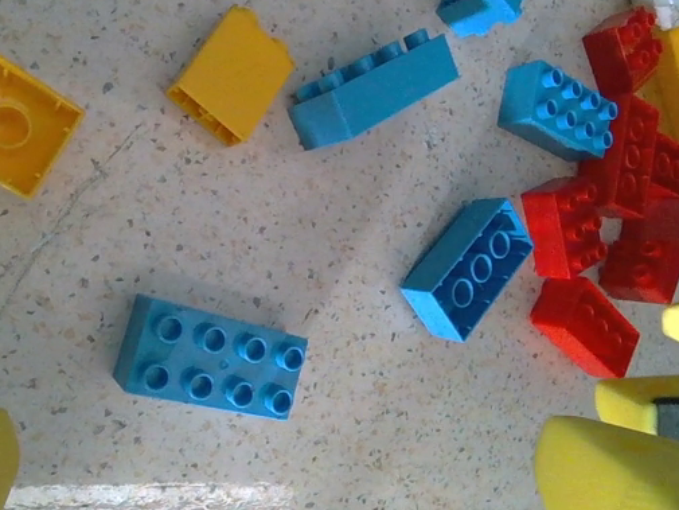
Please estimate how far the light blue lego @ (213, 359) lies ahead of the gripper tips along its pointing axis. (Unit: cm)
7.7
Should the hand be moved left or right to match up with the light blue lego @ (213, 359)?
left
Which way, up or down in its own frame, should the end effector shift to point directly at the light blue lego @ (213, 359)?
down
